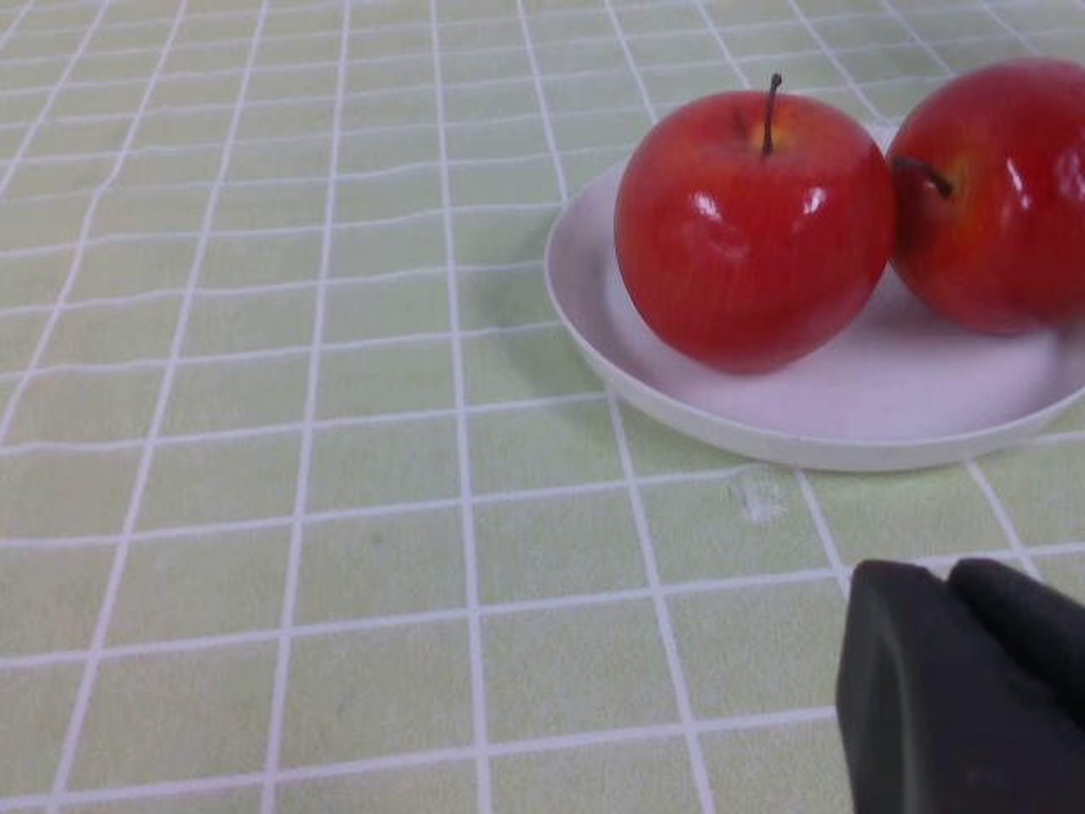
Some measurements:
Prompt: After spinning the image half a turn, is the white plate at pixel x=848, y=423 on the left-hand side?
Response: yes

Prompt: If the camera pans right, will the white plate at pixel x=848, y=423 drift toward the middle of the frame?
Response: yes

